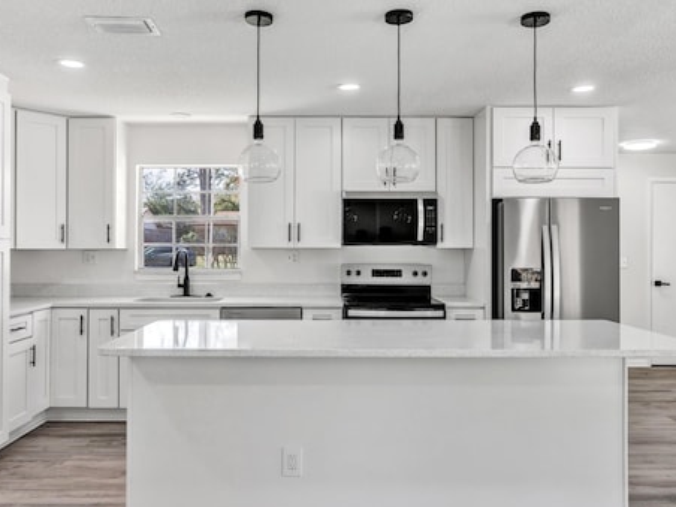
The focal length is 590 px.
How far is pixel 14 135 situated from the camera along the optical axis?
14.1 feet

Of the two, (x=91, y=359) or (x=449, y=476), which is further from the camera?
(x=91, y=359)

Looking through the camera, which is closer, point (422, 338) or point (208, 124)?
point (422, 338)

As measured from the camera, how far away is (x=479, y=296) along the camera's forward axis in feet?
14.8

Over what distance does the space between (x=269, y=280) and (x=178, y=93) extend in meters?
1.80

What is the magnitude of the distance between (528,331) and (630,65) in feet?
5.58

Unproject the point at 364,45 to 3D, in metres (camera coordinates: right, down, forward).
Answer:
(0.13, -1.06, 3.00)

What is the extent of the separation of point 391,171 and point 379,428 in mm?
1112

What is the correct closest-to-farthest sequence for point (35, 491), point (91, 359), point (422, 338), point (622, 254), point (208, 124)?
point (422, 338) → point (35, 491) → point (91, 359) → point (208, 124) → point (622, 254)

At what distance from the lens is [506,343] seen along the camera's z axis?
244cm

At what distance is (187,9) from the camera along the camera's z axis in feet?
8.32

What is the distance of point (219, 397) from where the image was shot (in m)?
2.54

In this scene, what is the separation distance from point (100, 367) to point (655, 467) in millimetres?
3692

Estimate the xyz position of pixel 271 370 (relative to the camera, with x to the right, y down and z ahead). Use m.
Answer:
(-0.29, 0.51, 2.56)

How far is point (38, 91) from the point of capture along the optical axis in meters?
3.88

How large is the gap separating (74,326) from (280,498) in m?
2.46

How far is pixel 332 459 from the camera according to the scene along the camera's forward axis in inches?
101

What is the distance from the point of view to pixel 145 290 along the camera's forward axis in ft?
16.5

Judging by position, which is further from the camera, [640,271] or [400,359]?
[640,271]

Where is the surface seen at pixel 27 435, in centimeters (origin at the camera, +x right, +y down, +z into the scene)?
(-211, 124, 396)

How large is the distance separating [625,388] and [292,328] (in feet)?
4.97

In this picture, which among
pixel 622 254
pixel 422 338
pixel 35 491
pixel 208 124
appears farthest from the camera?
pixel 622 254

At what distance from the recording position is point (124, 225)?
4941 mm
